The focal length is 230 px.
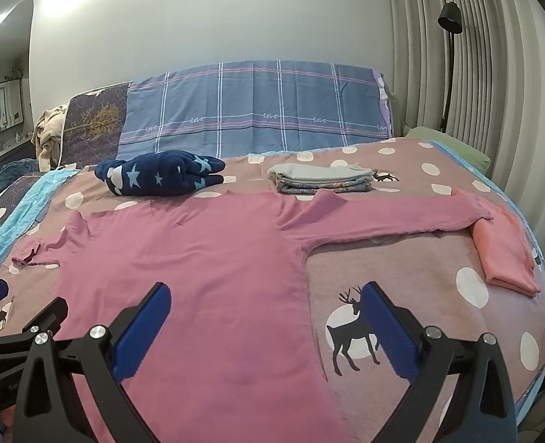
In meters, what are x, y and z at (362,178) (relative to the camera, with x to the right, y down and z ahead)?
(0.199, -0.094, 0.478)

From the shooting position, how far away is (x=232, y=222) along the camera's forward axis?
15.55 inches

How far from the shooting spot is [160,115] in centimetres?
99.7

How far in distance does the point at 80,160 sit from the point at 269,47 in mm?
1245

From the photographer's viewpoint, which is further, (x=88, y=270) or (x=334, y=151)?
(x=334, y=151)

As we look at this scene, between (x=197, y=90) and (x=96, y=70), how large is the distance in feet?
2.570

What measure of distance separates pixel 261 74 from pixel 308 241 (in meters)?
1.054

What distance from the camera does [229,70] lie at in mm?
1013

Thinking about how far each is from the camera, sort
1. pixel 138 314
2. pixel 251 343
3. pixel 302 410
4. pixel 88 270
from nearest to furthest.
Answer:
pixel 138 314 < pixel 302 410 < pixel 251 343 < pixel 88 270

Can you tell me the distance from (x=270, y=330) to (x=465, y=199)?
459 millimetres

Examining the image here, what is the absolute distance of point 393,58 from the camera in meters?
1.162

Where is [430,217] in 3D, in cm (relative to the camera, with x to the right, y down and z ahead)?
(30.1, -0.7, 36.7)

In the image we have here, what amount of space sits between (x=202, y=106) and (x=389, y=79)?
1.242 meters

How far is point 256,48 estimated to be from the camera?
1042mm

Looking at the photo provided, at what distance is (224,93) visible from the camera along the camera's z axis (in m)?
1.014

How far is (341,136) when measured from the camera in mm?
1071

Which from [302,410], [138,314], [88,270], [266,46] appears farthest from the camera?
[266,46]

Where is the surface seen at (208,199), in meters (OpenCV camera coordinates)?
(-0.133, -0.047, 0.474)

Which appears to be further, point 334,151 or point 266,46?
point 266,46

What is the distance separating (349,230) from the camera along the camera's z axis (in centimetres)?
36.4

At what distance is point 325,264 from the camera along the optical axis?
1.020 feet

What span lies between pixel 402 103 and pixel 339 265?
4.979ft

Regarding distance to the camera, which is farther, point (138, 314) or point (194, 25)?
point (194, 25)
